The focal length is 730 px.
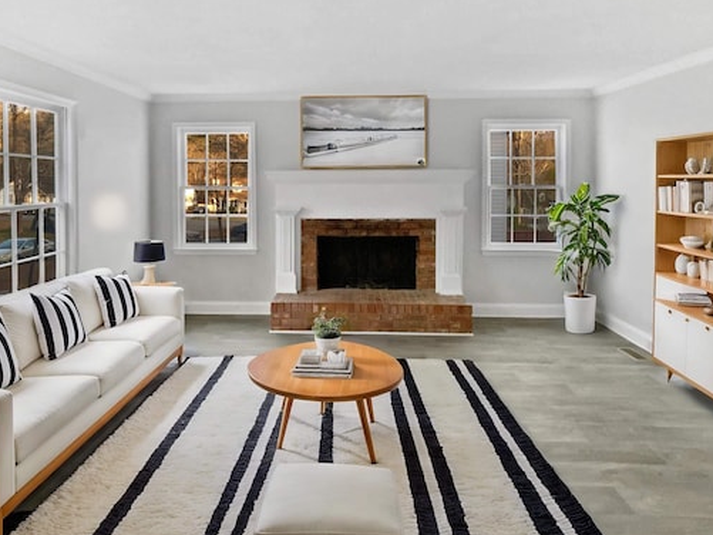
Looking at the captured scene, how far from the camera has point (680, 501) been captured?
3.58 meters

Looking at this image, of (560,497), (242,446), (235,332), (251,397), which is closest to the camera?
(560,497)

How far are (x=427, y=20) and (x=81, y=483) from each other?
3.50m

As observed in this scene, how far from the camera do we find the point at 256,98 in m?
8.47

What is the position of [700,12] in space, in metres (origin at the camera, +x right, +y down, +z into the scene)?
(2.10, -1.56, 4.55)

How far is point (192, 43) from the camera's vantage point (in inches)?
218

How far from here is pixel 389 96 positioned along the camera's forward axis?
8.35 metres

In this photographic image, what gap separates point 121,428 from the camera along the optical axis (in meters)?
4.49

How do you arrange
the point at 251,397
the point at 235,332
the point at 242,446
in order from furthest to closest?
the point at 235,332
the point at 251,397
the point at 242,446

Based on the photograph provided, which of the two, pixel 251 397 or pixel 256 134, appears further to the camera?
pixel 256 134

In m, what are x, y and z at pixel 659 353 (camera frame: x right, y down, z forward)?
(2.42, 0.69, 5.86)

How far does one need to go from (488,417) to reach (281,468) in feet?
7.50

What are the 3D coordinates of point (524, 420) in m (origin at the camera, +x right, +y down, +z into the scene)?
(1.12, 1.02, 4.86)

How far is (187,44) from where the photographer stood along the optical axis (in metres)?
5.59

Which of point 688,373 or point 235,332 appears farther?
point 235,332

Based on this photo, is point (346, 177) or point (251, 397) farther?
point (346, 177)

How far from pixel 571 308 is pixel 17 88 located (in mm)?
5662

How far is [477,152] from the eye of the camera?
8.48 meters

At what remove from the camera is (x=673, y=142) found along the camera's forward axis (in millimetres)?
5998

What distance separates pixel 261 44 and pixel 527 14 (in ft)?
6.70

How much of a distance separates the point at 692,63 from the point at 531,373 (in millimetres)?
2853

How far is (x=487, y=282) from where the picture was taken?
8631 mm

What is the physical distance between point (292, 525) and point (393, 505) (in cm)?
39
